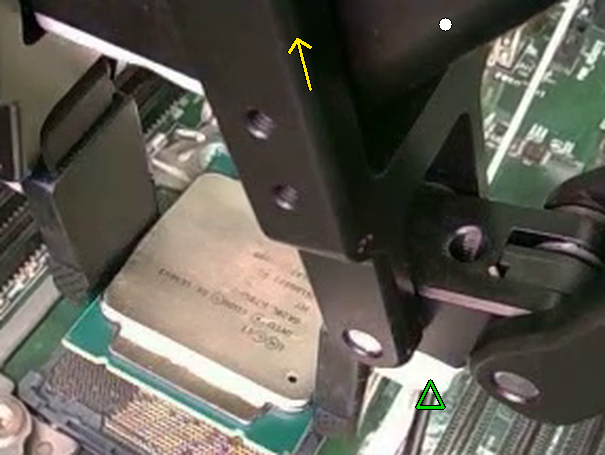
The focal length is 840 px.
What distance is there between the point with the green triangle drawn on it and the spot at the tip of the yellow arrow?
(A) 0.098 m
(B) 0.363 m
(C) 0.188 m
(A)
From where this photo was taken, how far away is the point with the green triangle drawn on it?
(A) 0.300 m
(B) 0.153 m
(B)
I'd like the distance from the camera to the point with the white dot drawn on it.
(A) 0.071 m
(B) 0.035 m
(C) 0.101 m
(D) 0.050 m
(A)
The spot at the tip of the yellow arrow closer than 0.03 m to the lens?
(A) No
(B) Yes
(A)
